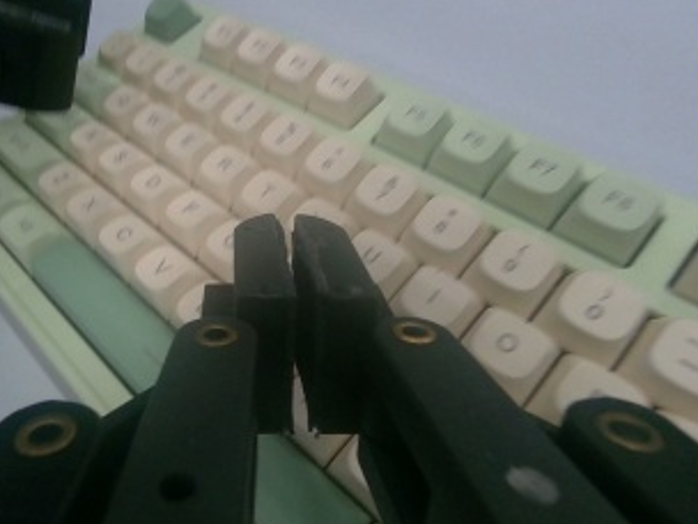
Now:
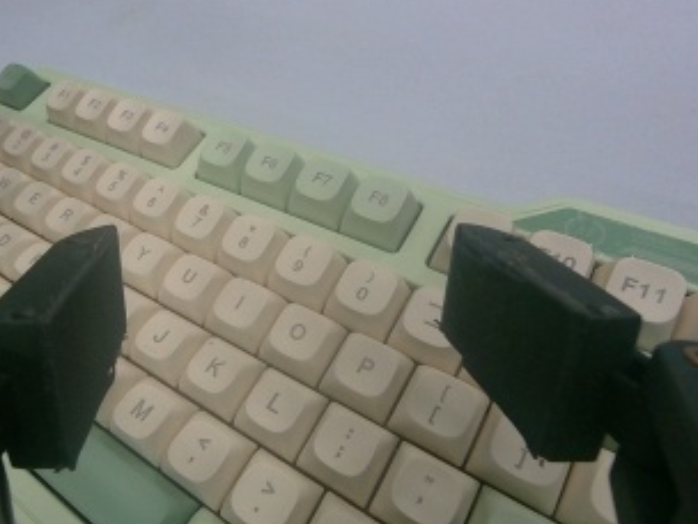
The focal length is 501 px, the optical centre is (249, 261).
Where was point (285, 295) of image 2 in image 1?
[486, 294]
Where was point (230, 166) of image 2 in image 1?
[423, 137]
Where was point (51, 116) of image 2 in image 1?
[204, 53]
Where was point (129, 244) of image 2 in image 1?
[302, 209]
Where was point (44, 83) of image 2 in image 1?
[196, 18]
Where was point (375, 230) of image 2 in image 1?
[603, 238]
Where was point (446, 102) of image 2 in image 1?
[654, 97]
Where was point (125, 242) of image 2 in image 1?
[292, 205]
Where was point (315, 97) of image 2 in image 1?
[489, 72]
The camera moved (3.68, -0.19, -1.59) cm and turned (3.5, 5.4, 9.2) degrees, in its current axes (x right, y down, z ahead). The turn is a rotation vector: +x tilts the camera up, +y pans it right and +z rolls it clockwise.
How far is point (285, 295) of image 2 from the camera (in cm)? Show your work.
In image 1: (486, 294)
Lens distortion: small
With the camera's turn undone = (486, 294) rotated by (-3.5, -5.4, -9.2) degrees = (436, 290)
Disparity in x = 436 - 285 = 151 px
Pixels from centre = 436 - 249 = 187 px
Depth = (focal length * move right - pixels from centre * move ahead) / disparity = (501 * 3.68 - 187 * (-1.59)) / 151 = (1843.68 - (-297.33)) / 151 = 2141.01 / 151 = 14.2 cm
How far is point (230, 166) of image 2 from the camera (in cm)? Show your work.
In image 1: (423, 137)
Lens distortion: small
With the camera's turn undone = (423, 137) rotated by (-3.5, -5.4, -9.2) degrees = (351, 150)
Disparity in x = 351 - 230 = 121 px
Pixels from centre = 351 - 249 = 102 px
Depth = (focal length * move right - pixels from centre * move ahead) / disparity = (501 * 3.68 - 102 * (-1.59)) / 121 = (1843.68 - (-162.18)) / 121 = 2005.86 / 121 = 16.6 cm
